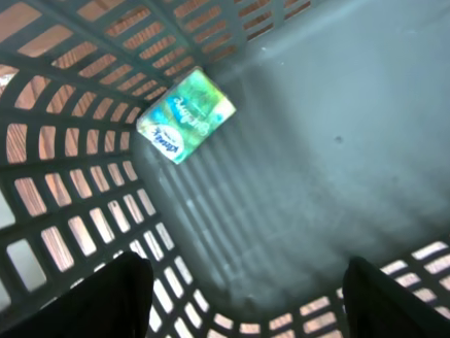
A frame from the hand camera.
Are the gripper's fingertips right or left of the teal packet from this viewpoint?

Right.

Quick one: is the gripper right or left of the grey basket near 389,69 in the frame?

Left.

If the gripper moves 360 mm straight forward, do its fingertips undershoot the position level with the grey basket near 389,69? Return a boolean.

False

